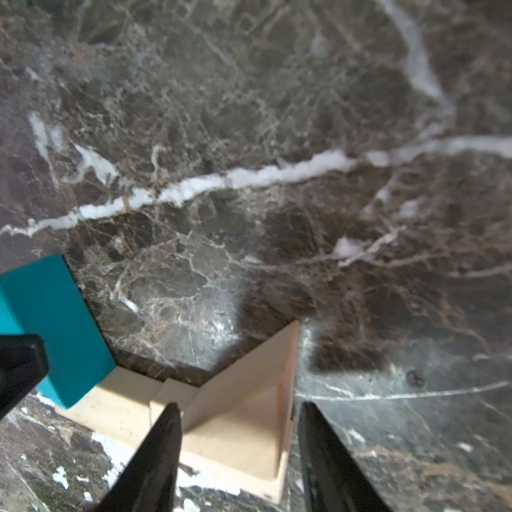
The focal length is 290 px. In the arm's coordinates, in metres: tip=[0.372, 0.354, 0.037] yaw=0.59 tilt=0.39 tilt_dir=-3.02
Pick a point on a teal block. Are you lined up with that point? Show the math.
Teal block: at (40, 306)
Going straight down, the gripper lands at: (239, 420)
Error right in the image ≈ -0.088 m
Error up in the image ≈ 0.024 m
Image right, in the arm's axes = (cos(yaw), sin(yaw)) = (cos(0.59), sin(0.59)) = (0.831, 0.556)
Image up, in the arm's axes = (-sin(yaw), cos(yaw)) = (-0.556, 0.831)
Move = error right × image right + error up × image up = -0.088 × (0.831, 0.556) + 0.024 × (-0.556, 0.831) = (-0.086, -0.029) m
New position = tip + move = (0.372, 0.354) + (-0.086, -0.029) = (0.286, 0.325) m
Distance to move = √((-0.086)² + (-0.029)²) = 0.091 m
Lined up (within 0.02 m)? 0.091 ≥ 0.02, so no
